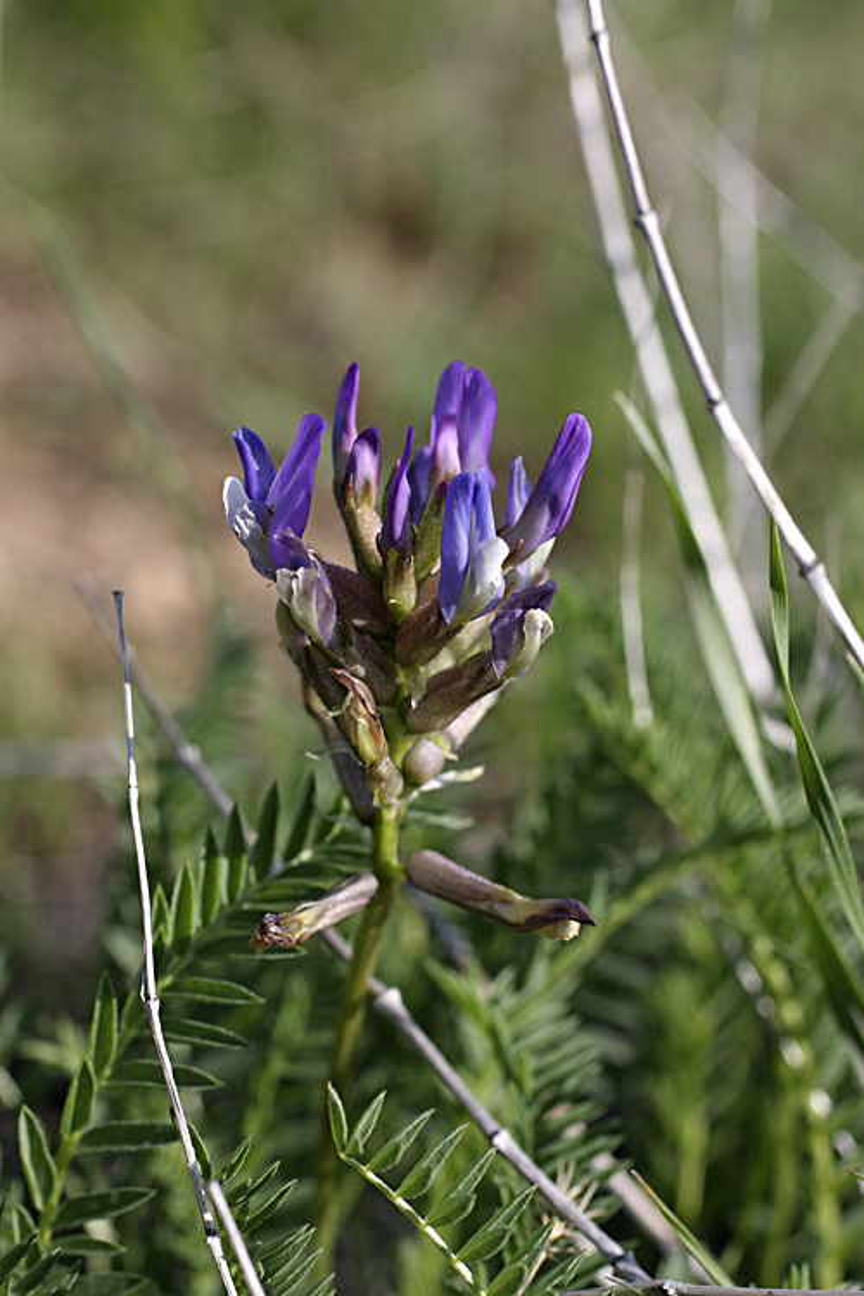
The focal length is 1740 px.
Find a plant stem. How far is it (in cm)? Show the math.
Location: (355, 1020)
Opposite edges: (317, 1276), (396, 802)
Size in the image = √((396 − 317)² + (1276 − 802)²) = 481 px
Actual size ≈ 5.6 cm
Depth = focal length × actual size / size in the image = 1740 × 5.6 / 481 = 20.3 cm
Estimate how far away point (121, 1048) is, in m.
0.205
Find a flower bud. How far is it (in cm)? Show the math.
Location: (495, 897)
Opposite edges: (406, 866), (595, 925)
Size in the image = √((595 − 406)² + (925 − 866)²) = 198 px
Actual size ≈ 2.2 cm
Depth = focal length × actual size / size in the image = 1740 × 2.2 / 198 = 19.3 cm
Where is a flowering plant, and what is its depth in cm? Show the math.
Location: (405, 638)
Opposite edges: (329, 1239), (446, 368)
Size in the image = √((446 − 329)² + (1239 − 368)²) = 879 px
Actual size ≈ 9.8 cm
Depth = focal length × actual size / size in the image = 1740 × 9.8 / 879 = 19.4 cm
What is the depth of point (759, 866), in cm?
26.7
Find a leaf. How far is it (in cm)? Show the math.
Location: (156, 1075)
Opposite edges: (113, 1073), (222, 1082)
Size in the image = √((222 − 113)² + (1082 − 1073)²) = 109 px
Actual size ≈ 1.3 cm
Depth = focal length × actual size / size in the image = 1740 × 1.3 / 109 = 20.8 cm
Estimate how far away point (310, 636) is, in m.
0.192
